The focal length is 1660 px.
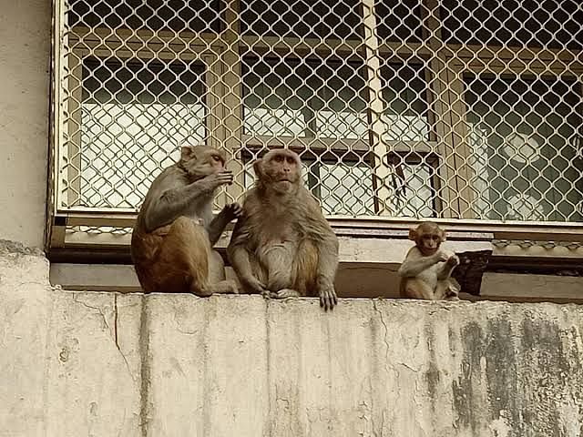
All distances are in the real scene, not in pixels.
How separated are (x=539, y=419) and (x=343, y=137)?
2.97 metres

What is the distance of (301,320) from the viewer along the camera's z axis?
8.19m

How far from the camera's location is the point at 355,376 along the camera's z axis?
812 cm

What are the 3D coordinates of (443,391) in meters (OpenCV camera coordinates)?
(0.75, 0.85, 8.16)

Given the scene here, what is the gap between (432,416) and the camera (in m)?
8.07

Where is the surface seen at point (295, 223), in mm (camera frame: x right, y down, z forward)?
(22, 27, 8977)

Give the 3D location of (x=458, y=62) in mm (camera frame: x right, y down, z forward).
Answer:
(1090, -1019, 10805)

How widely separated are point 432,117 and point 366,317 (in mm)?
2766

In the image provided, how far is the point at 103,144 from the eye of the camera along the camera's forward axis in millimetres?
10227

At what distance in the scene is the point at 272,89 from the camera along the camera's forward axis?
420 inches

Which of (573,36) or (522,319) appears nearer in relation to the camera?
(522,319)

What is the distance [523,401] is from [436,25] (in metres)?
3.57

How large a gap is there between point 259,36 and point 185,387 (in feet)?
10.7

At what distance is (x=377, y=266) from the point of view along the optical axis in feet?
32.8

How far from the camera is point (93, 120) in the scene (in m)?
10.2

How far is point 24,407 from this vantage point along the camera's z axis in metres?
7.67

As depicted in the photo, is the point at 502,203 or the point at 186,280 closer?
the point at 186,280

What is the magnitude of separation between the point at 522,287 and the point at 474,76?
4.78ft

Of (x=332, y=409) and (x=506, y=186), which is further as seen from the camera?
(x=506, y=186)

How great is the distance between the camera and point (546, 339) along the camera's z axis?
830 centimetres

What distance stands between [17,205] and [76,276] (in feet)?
1.90
